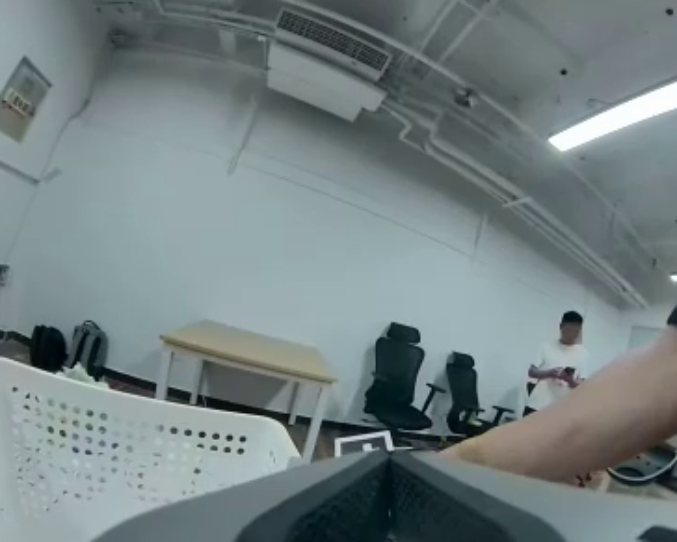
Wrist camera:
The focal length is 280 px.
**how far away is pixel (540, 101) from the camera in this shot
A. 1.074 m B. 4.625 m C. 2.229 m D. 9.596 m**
C

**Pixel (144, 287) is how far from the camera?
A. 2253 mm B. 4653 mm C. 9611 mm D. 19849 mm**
A

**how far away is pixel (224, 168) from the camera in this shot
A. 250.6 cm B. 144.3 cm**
A

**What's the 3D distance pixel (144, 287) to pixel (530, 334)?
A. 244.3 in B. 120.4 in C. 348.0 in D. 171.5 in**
D

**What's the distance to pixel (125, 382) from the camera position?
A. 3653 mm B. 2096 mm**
B

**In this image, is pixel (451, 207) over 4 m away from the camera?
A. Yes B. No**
B

